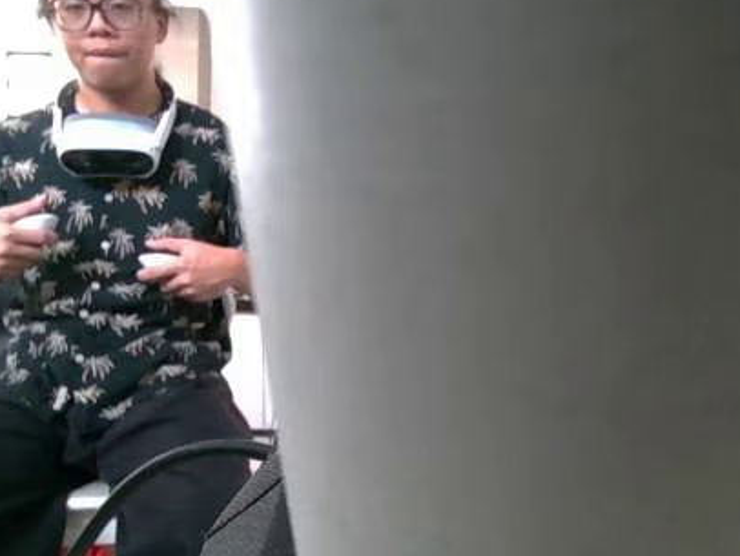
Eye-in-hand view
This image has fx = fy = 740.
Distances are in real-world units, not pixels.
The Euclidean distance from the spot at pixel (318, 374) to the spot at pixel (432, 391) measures 1.0 cm.
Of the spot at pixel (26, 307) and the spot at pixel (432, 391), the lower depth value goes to the spot at pixel (432, 391).
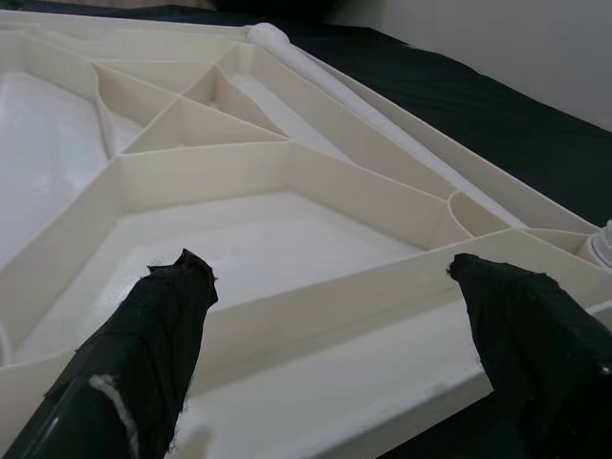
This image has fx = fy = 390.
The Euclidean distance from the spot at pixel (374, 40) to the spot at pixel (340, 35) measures 7.7 cm.
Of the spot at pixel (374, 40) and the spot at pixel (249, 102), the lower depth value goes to the spot at pixel (249, 102).
